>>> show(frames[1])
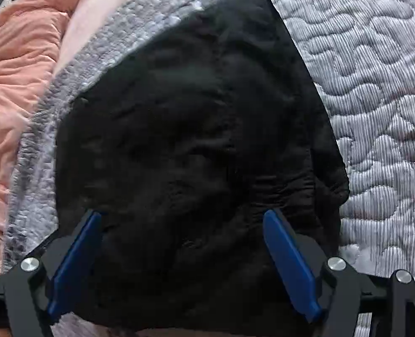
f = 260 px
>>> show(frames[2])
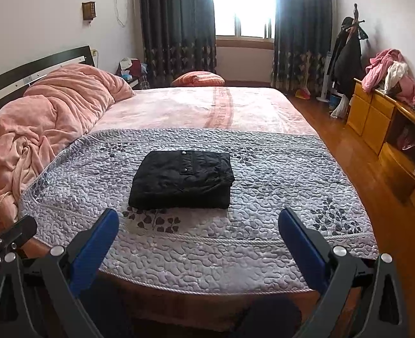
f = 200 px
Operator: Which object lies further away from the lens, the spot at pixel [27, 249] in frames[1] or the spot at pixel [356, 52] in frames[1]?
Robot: The spot at pixel [27, 249] in frames[1].
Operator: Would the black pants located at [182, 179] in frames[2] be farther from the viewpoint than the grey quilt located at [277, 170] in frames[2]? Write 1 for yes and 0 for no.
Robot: 0
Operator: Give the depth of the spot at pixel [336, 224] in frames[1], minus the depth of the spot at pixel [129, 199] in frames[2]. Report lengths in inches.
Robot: -18 inches.
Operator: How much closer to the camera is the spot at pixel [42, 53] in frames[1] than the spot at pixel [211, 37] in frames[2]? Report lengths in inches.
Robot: 75 inches.
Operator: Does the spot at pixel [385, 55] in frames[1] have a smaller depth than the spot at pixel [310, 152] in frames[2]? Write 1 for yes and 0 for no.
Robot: 1
